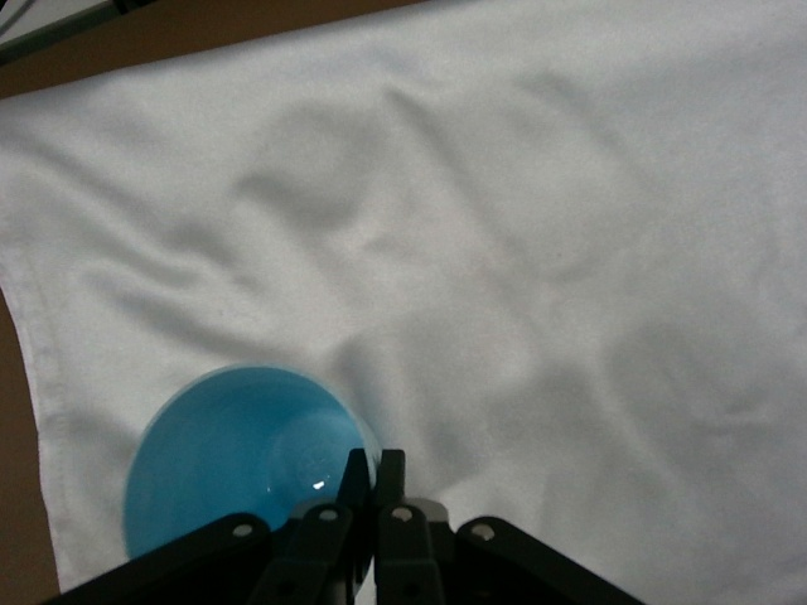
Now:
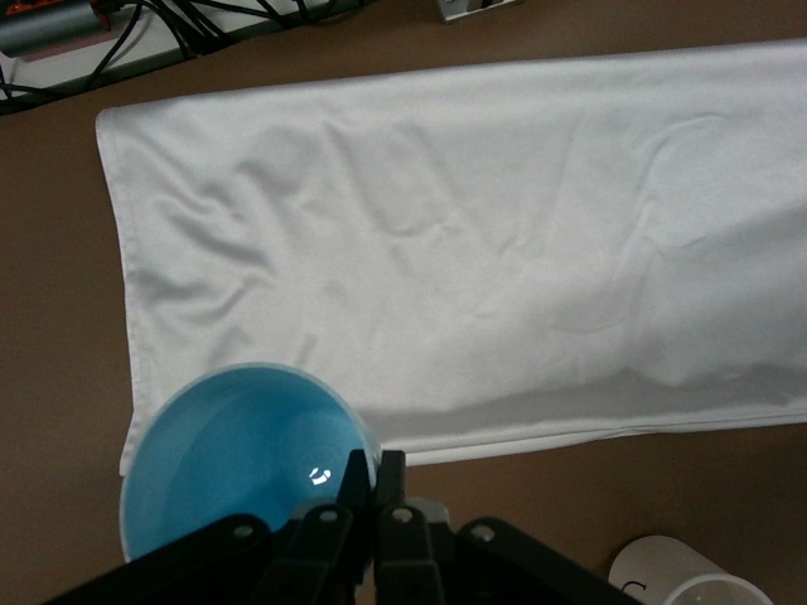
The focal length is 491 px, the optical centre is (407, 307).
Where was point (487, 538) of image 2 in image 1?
on the gripper
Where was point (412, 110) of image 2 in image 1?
[545, 48]
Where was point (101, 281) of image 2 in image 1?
out of view
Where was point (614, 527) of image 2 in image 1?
out of view
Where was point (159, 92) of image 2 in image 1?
[75, 70]
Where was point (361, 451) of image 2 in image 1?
on the gripper
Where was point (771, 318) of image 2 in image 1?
out of view
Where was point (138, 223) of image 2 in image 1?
[56, 318]
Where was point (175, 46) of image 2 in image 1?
out of view
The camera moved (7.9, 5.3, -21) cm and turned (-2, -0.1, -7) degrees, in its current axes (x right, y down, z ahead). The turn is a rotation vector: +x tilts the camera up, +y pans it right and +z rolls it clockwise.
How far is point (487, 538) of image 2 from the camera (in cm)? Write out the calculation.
Match in image 1: it moves with the camera, so can't triangulate
Depth: about 10.7 cm
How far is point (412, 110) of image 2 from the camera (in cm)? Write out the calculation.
Match in image 1: (545, 48)
Lens distortion: small
Corrected for the turn = (545, 48) rotated by (2, 0.1, 7) degrees = (581, 45)
Disparity in x = 581 - 412 = 169 px
Pixels from centre = 581 - 407 = 174 px
Depth = (focal length * move right - pixels from centre * move ahead) / disparity = (491 * 7.9 - 174 * (-21)) / 169 = (3878.9 - (-3654)) / 169 = 7532.9 / 169 = 44.6 cm
